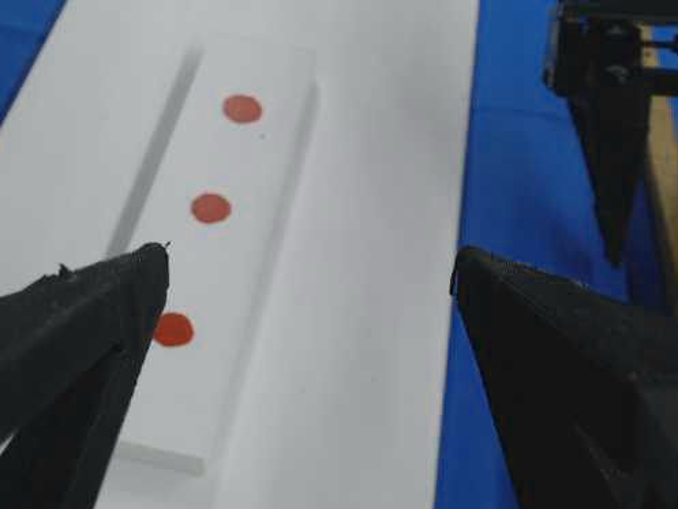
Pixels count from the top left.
Q: Find the distance between point (419, 202) and the camera. In centimeters, please. Answer in a sentence.
A: Point (419, 202) sits 41.2 centimetres from the camera.
Q: Is point (100, 399) in front of point (188, 228), as seen from the camera?
A: yes
Q: What's the length of the vector from point (419, 202) to point (188, 228)? In centimeters, please. Answer in a sentence.
A: The vector from point (419, 202) to point (188, 228) has a length of 11.2 centimetres.
Q: Distance from camera: which is greater, point (517, 19) or point (355, 195)? Answer in a sentence.
A: Comparing point (355, 195) and point (517, 19), the more distant object is point (517, 19).
Q: Going by depth from the camera, is point (94, 284) the nearer one relative to point (118, 48)?
A: yes
Q: Determine the distance from point (94, 284) to point (100, 399). In centimeters, please. Answer in a sentence.
A: The estimated distance from point (100, 399) to point (94, 284) is 1.9 centimetres.
Q: Now find how far point (118, 48) is from point (517, 19). In centimeters, please. Answer in a sentence.
A: The straight-line distance between point (517, 19) and point (118, 48) is 22.6 centimetres.
